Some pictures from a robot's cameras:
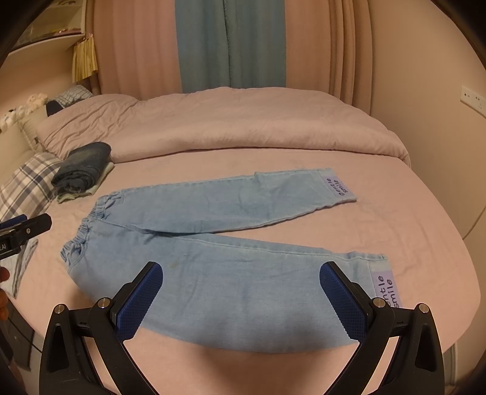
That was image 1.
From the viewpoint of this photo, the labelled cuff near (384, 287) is 215 millimetres away.
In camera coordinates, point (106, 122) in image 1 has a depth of 778 millimetres.
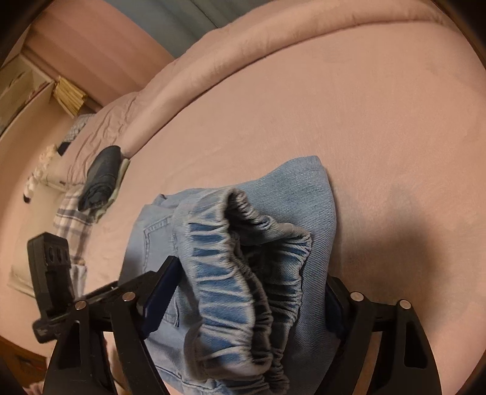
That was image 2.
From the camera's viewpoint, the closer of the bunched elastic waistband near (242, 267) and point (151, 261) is the bunched elastic waistband near (242, 267).
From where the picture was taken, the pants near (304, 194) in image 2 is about 113 millimetres away.
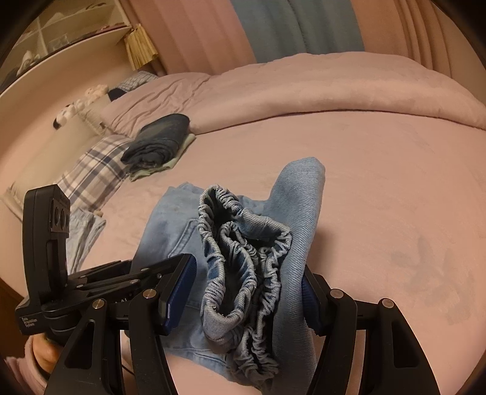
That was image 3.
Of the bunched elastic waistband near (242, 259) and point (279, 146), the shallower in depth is the bunched elastic waistband near (242, 259).
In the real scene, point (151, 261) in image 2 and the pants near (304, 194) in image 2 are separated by 149 millimetres, point to point.
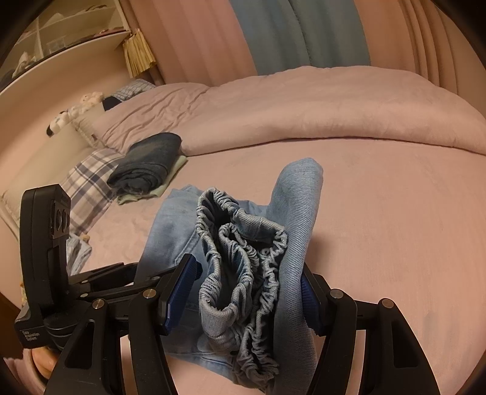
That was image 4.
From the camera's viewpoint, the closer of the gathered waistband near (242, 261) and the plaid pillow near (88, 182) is the gathered waistband.
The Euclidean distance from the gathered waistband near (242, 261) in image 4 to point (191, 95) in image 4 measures 1110 millimetres.
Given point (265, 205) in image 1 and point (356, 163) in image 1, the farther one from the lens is point (356, 163) in image 1.
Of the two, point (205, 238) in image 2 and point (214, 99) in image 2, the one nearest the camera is point (205, 238) in image 2.
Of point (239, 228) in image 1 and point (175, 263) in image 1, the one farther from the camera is point (239, 228) in image 1.
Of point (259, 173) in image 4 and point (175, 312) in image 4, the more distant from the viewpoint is point (259, 173) in image 4.
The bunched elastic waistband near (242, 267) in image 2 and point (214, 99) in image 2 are 375 millimetres apart.
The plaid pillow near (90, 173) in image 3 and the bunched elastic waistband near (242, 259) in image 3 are 762 millimetres apart.
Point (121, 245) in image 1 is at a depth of 301 millimetres.
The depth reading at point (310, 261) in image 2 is 92 millimetres.
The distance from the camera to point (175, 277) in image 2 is 100 millimetres.
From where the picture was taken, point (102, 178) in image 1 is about 522 millimetres away.
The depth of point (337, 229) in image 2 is 100 millimetres.
